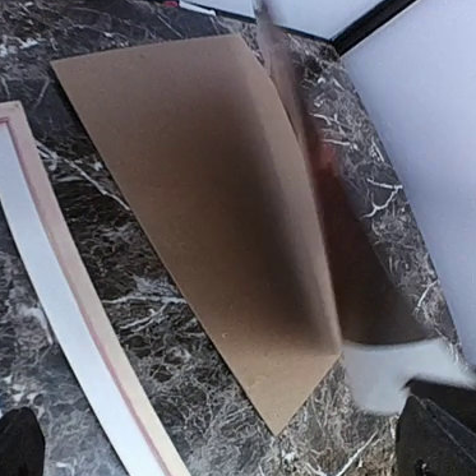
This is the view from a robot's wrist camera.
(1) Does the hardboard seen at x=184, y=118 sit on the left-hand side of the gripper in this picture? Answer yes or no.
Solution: yes
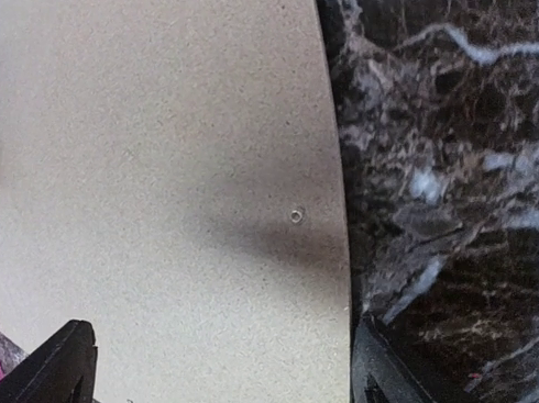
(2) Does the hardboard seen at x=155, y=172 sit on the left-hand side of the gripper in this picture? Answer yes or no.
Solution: yes
